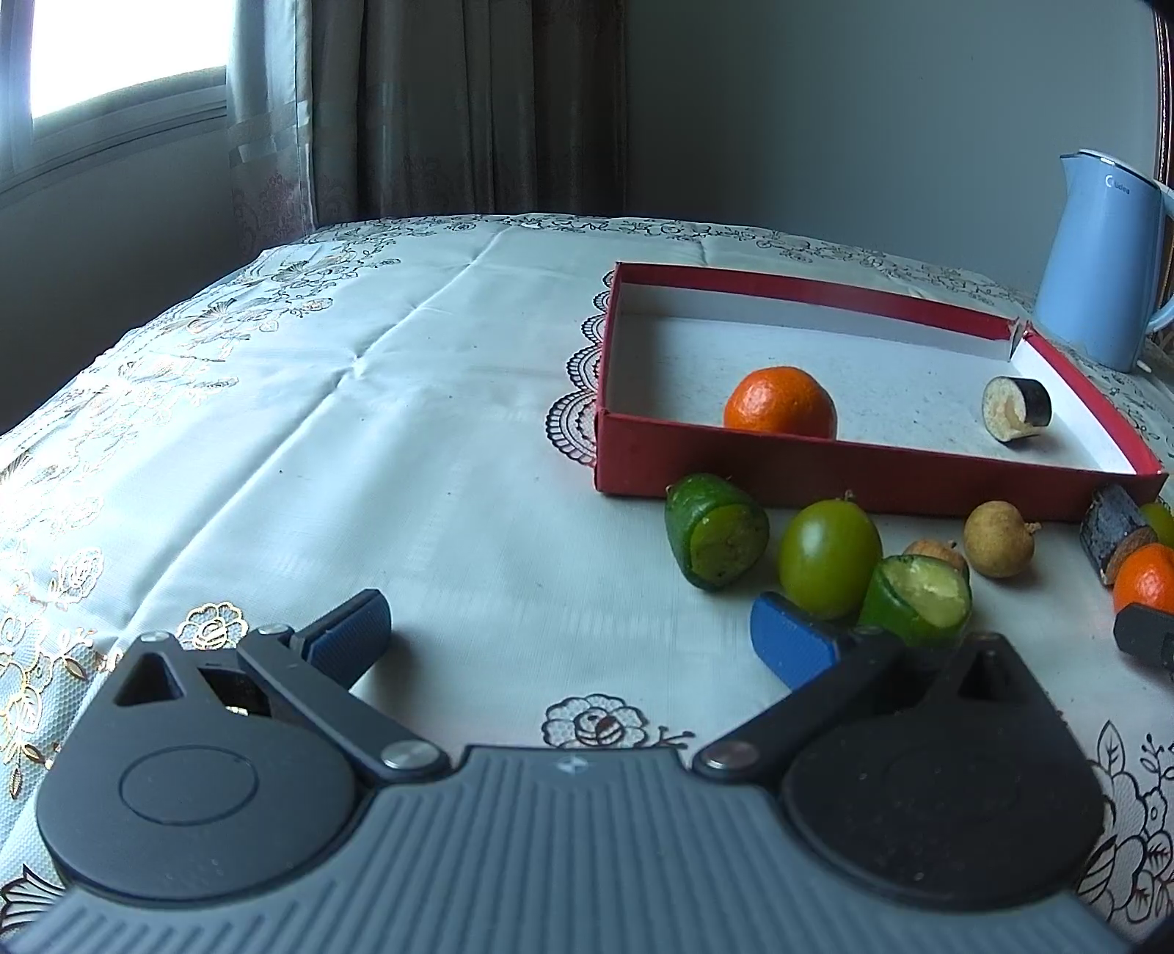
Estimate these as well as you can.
**I need the actual distance from the small orange near (772,398) to the red box near (902,365), not the on-screen one. [centimetres]**
About 18.6 cm

**How wide is the green fruit near (719,531) from the gripper's point of view? [centimetres]**
About 2.9 cm

**From where this photo was taken, how far away is the small orange near (772,398)? [centimetres]**
About 18.4 cm

